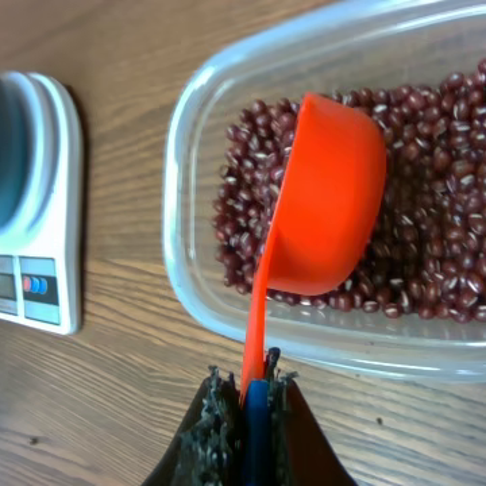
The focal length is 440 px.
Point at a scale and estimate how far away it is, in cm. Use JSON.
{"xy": [31, 250], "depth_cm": 36.7}
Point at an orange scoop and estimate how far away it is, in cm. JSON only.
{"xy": [328, 203], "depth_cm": 13.2}
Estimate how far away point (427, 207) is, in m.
0.17
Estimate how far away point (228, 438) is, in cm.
6.6
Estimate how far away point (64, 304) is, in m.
0.34
